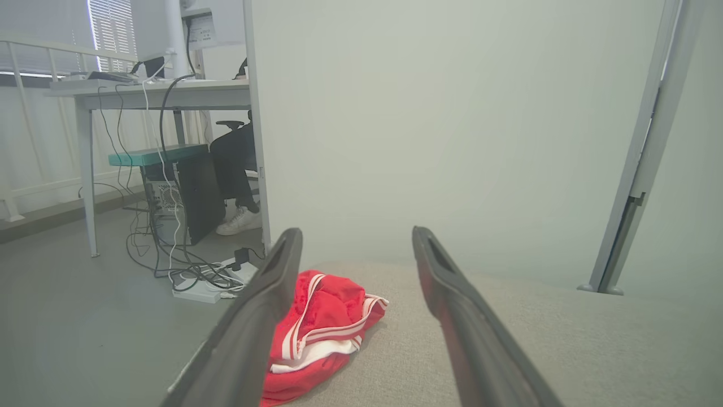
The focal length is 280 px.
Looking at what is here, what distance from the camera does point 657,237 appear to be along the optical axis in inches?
26.15

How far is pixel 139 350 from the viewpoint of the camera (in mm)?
830

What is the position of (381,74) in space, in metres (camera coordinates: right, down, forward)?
(0.050, -0.365, 0.715)

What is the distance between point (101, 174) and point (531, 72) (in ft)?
9.580

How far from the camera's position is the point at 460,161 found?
735 mm

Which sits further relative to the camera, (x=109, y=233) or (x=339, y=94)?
(x=109, y=233)

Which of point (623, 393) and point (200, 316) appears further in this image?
point (200, 316)

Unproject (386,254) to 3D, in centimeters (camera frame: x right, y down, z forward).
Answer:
(7.7, 12.2, 87.0)

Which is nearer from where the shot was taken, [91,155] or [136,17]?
[136,17]

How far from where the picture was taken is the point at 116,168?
7.264 feet

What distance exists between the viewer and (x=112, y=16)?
216.4 cm

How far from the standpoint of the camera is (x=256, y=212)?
1.838 m

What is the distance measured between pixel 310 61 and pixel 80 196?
239.7cm

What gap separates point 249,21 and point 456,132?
0.638 metres

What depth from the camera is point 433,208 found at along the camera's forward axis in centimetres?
79.0

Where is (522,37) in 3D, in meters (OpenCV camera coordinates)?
(0.365, -0.406, 0.614)

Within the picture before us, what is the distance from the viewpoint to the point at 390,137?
760 millimetres

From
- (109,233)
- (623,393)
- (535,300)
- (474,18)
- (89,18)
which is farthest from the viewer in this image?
(89,18)

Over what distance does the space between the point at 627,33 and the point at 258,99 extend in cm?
91.5

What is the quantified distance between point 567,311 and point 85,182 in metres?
1.869

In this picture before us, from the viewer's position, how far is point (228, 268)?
4.066ft

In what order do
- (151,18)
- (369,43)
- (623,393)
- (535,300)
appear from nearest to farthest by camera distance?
(623,393) < (535,300) < (369,43) < (151,18)

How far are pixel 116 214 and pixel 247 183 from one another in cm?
119.9
